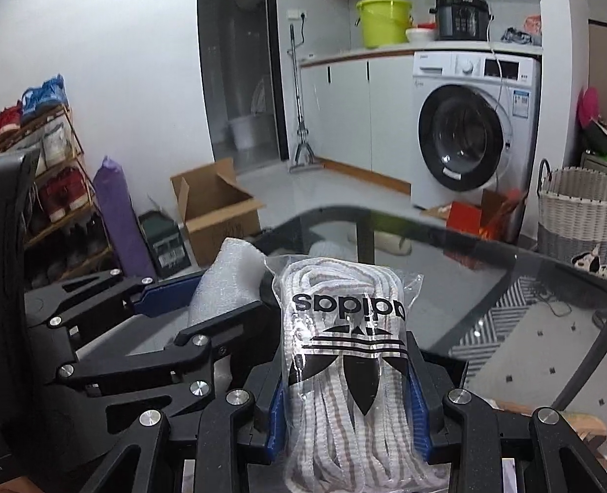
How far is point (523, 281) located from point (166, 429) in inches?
17.36

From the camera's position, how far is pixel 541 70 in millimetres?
714

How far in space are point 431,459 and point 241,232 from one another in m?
1.267

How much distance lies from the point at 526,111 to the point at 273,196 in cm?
146.0

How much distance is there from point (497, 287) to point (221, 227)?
105.7 centimetres

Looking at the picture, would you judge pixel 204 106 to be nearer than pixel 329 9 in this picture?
Yes

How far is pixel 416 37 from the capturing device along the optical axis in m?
1.168

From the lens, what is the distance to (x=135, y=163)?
48.44 inches

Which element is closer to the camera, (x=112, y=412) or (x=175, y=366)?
(x=112, y=412)

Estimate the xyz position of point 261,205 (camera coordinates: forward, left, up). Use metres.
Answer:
(1.166, 0.165, 0.160)

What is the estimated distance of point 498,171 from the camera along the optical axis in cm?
98.6

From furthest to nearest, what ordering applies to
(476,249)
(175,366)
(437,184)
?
(437,184) > (476,249) > (175,366)

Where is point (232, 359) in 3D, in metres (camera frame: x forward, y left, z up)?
(0.140, 0.037, -0.055)

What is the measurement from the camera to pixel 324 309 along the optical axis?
0.103m

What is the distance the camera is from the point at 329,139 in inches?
81.86

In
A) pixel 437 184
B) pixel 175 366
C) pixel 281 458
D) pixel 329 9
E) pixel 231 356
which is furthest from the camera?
pixel 329 9

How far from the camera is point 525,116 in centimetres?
82.3

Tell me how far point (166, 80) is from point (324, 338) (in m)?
1.485

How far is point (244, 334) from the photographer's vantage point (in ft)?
0.458

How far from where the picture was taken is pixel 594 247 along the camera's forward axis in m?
0.594

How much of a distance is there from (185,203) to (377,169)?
1148mm

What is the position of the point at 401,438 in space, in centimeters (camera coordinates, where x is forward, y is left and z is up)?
(7.1, -2.7, -5.5)
